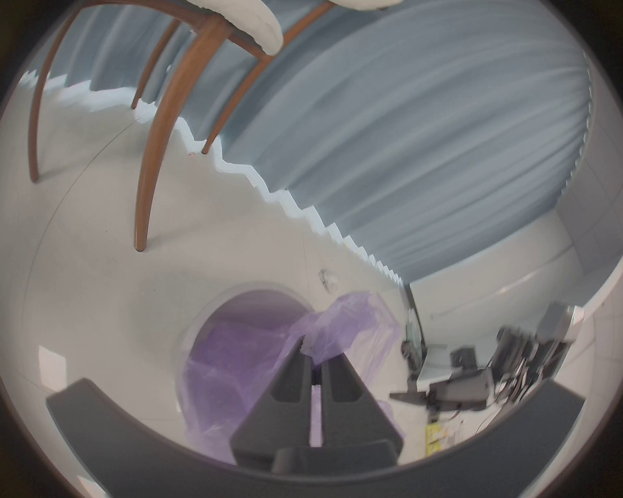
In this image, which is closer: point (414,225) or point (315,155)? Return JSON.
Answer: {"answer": "point (315,155)"}
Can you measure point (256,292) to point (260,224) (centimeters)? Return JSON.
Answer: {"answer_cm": 43.6}
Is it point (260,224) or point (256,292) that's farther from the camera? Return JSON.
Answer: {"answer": "point (260,224)"}
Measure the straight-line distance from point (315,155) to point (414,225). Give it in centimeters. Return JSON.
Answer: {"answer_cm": 89.2}
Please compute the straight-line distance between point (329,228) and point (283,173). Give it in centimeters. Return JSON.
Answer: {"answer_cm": 50.8}
